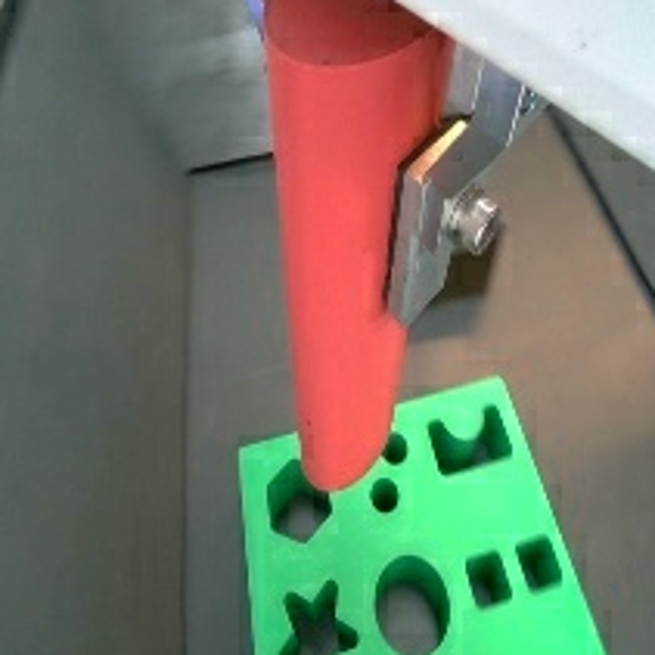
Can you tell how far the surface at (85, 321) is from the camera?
~0.426 m.
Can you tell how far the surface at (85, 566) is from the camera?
~0.343 m.
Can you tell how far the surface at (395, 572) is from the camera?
~0.371 m.
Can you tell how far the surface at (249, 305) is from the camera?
~0.534 m.
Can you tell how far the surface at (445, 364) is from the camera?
~0.487 m.
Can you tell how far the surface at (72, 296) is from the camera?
~0.427 m.
